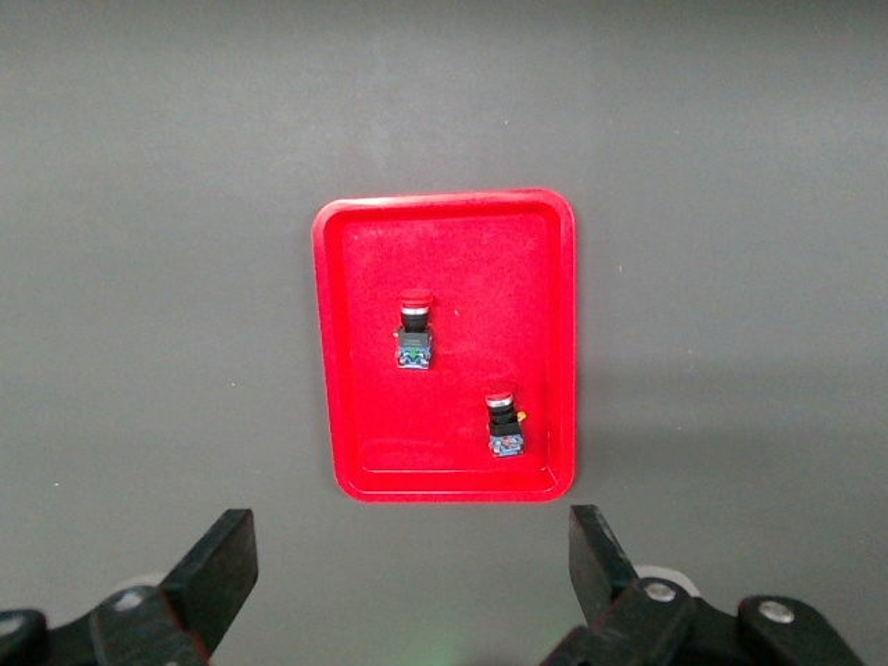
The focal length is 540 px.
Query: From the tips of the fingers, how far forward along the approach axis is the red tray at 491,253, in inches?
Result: 16.2 inches
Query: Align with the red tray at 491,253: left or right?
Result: Right
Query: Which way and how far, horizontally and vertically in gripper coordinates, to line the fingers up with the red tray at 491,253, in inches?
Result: 2.2 inches to the right / 4.6 inches up
